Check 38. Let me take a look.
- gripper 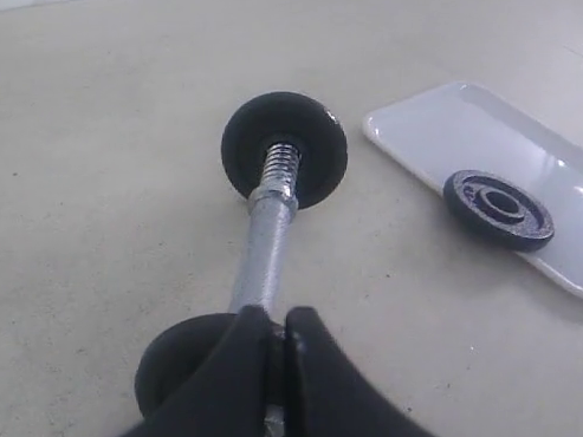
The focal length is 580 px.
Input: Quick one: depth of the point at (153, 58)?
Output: Approx. 55.2 centimetres.
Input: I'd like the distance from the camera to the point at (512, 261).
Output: Approx. 42.9 centimetres.
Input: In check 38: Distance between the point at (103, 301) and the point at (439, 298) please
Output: Approx. 21.6 centimetres.
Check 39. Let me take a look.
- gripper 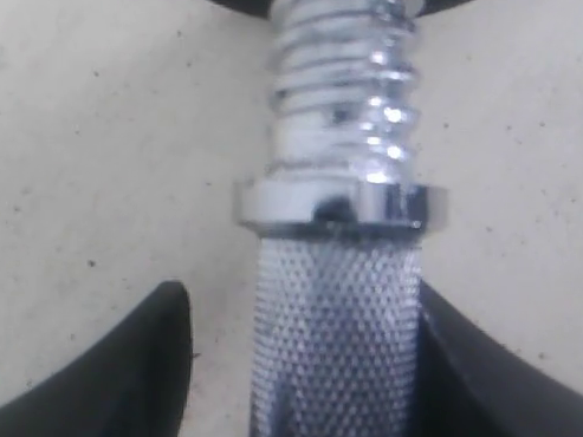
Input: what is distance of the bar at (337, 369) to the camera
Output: Approx. 8.3 centimetres.
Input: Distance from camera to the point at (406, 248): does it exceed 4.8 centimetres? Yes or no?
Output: Yes.
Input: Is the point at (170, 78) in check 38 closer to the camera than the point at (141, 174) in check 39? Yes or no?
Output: No.
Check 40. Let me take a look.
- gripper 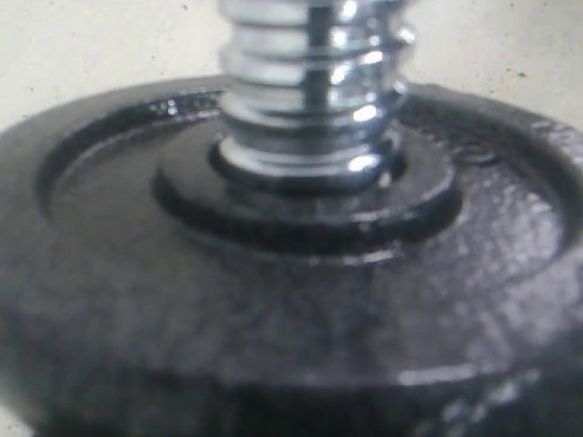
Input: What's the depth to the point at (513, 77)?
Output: Approx. 23.4 centimetres.
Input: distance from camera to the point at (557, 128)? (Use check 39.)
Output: Approx. 13.5 centimetres.
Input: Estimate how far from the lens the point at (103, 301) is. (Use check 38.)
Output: Approx. 34.9 centimetres.
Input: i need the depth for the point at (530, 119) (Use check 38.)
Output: Approx. 57.4 centimetres.
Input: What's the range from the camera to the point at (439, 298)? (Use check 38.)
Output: Approx. 39.2 centimetres.
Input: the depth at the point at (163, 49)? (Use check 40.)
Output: Approx. 24.8 centimetres.
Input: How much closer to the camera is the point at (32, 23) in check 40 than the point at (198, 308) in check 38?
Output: 10.1 centimetres.
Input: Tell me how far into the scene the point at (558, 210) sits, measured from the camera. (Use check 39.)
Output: Approx. 13.4 centimetres.
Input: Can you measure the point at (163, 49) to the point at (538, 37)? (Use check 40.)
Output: Approx. 15.4 centimetres.
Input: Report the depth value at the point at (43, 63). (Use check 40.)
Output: Approx. 25.3 centimetres.
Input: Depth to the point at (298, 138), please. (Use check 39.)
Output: Approx. 8.3 centimetres.
